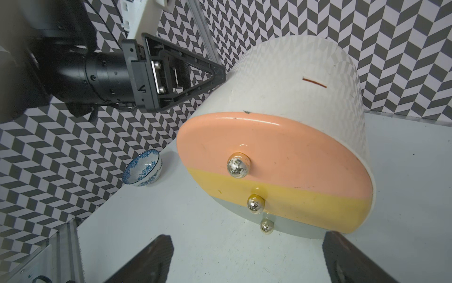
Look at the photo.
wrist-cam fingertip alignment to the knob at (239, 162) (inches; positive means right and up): [-0.1, +0.7]
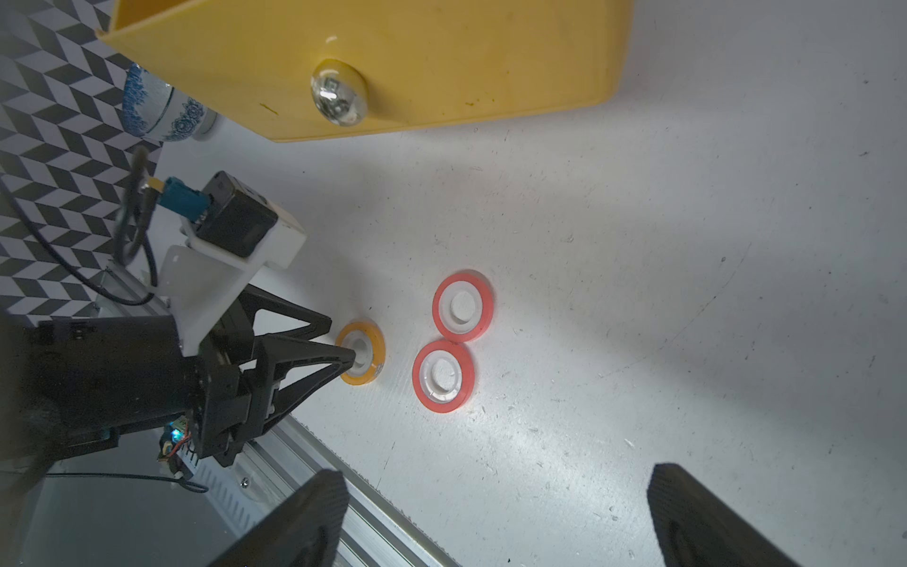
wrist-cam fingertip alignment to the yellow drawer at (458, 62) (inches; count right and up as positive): [-0.4, +4.2]
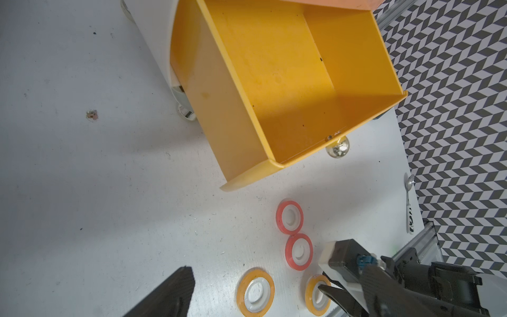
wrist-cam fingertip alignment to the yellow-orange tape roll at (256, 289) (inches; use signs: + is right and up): [-0.4, -6.8]
